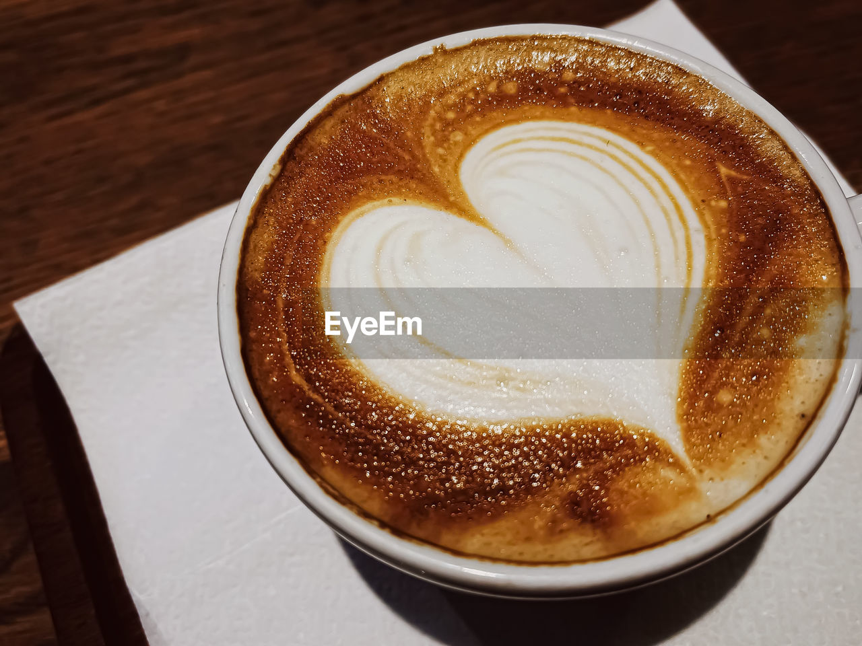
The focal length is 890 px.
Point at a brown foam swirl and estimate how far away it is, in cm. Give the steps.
Location: (522, 451)
Edge pixels: (242, 304), (840, 308)
Span in the image = sqrt((840 - 242)^2 + (308 - 304)^2) = 598 px
Real span: about 9.0 cm
Distance = focal length * real span / span in the image = 890 * 9.0 / 598 = 13.4 cm
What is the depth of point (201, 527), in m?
0.152
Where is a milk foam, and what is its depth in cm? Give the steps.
Location: (536, 245)
Edge pixels: (324, 283), (704, 258)
Span in the image = sqrt((704 - 324)^2 + (283 - 258)^2) = 381 px
Real span: about 6.0 cm
Distance = focal length * real span / span in the image = 890 * 6.0 / 381 = 14.0 cm
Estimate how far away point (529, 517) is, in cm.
12.2
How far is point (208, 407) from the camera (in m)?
0.163
